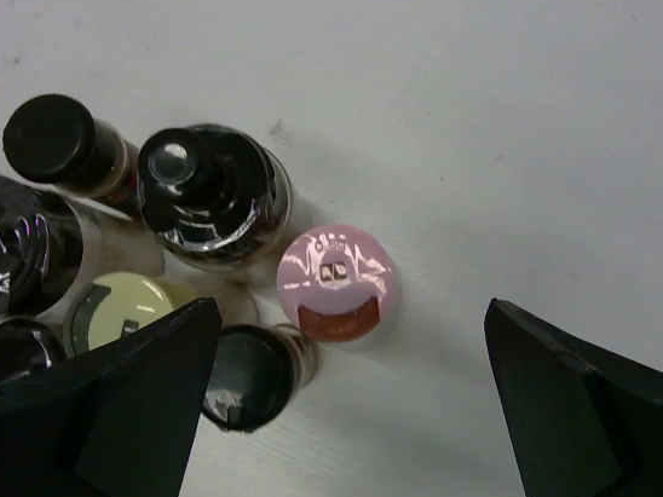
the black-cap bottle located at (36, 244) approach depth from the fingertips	4.1cm
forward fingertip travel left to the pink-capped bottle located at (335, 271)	3.2cm
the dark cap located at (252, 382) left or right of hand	Left
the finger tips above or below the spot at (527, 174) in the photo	Below
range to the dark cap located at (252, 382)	18.1cm
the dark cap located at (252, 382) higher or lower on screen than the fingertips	Lower
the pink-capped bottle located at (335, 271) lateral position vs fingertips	0.5cm left
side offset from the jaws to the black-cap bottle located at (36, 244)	12.6cm left
